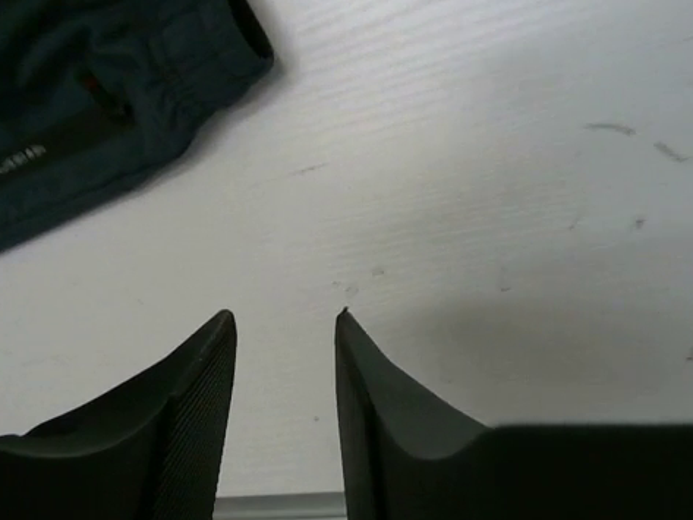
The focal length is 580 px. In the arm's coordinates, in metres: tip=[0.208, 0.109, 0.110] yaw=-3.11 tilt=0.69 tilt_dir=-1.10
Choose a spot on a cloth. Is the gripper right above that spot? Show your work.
Cloth: pixel (38, 50)
Where the gripper would land: (372, 240)
Offset right in the image ≈ -0.138 m
Offset up in the image ≈ 0.075 m
Image right, in the arm's axes = (cos(yaw), sin(yaw)) = (cos(-3.11), sin(-3.11)) = (-1.000, -0.032)
Image up, in the arm's axes = (-sin(yaw), cos(yaw)) = (0.032, -1.000)
Move = offset right * image right + offset up * image up = -0.138 * (-1.000, -0.032) + 0.075 * (0.032, -1.000) = (0.140, -0.071) m
New position = tip + move = (0.208, 0.109) + (0.140, -0.071) = (0.348, 0.038) m
Distance to move = sqrt(0.140^2 + (-0.071)^2) = 0.157 m
Lined up (within 0.02 m)? 0.157 >= 0.02, so no
